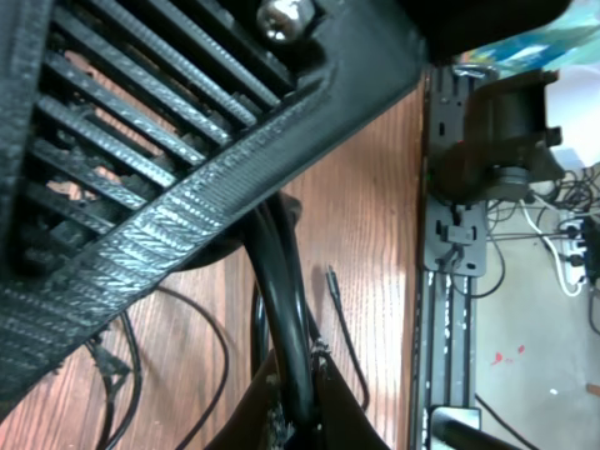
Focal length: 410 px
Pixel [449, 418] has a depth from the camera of 0.38 metres.
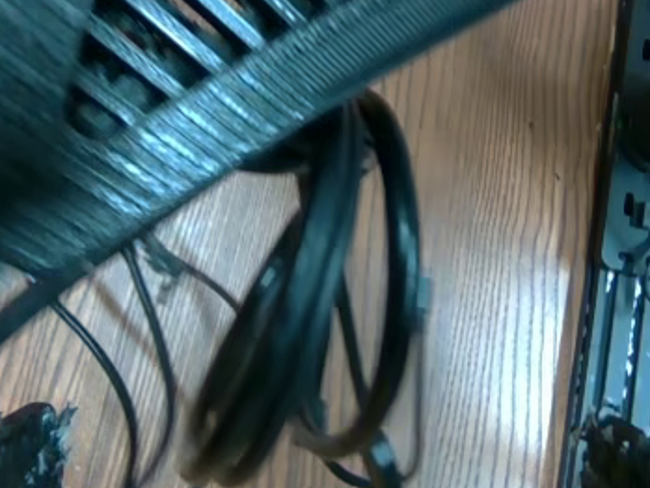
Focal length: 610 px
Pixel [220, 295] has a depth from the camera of 0.39 metres.
